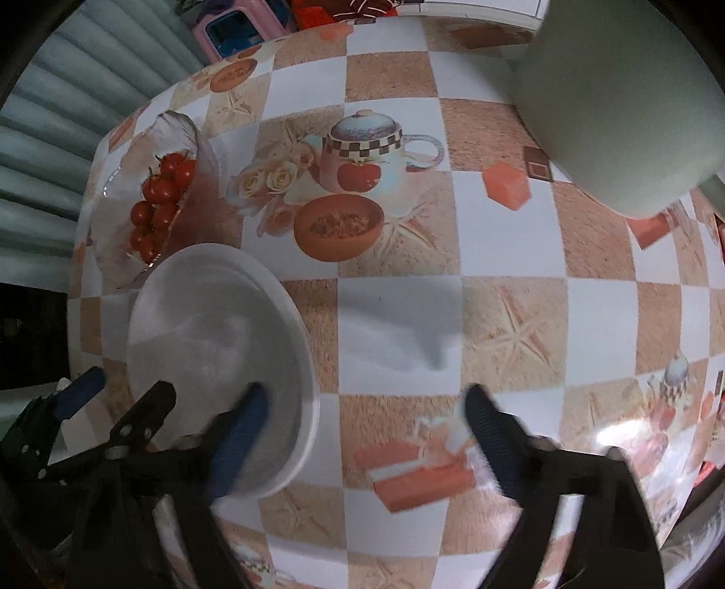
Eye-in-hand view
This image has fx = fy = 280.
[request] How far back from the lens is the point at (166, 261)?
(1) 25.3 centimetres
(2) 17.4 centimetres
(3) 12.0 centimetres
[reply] (3)
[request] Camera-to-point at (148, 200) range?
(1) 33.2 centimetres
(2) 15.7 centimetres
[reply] (2)
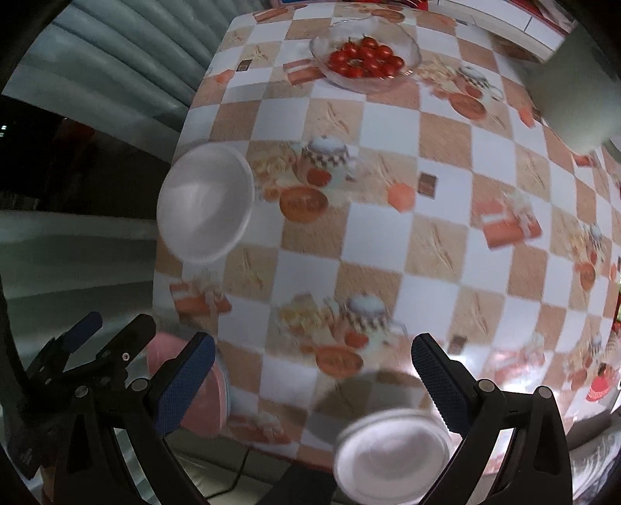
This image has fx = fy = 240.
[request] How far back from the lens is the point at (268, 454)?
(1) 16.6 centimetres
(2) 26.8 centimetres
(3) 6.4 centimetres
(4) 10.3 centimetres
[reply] (2)
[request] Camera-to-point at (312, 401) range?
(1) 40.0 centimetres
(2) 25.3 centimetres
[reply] (2)
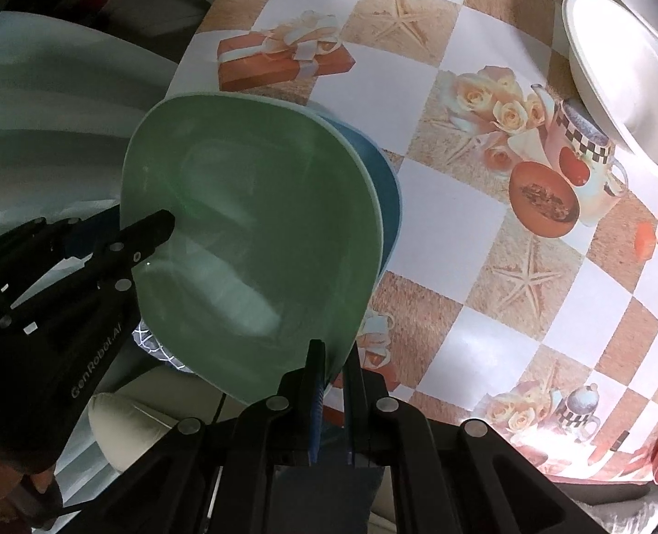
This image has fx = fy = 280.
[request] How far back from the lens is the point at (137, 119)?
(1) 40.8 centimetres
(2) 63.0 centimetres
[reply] (1)
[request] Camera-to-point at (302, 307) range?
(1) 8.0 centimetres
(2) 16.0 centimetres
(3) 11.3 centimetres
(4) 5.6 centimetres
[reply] (2)
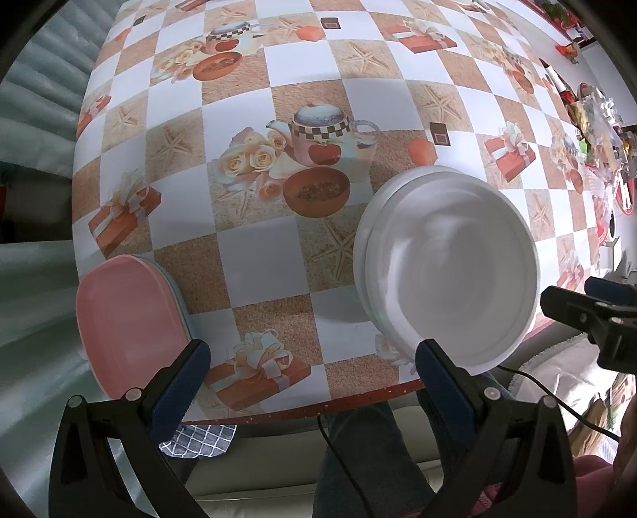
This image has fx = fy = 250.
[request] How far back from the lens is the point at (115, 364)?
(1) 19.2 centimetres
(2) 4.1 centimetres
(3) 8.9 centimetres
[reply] (1)
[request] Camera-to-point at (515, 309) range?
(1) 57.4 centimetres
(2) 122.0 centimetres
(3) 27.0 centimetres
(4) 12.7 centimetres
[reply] (4)
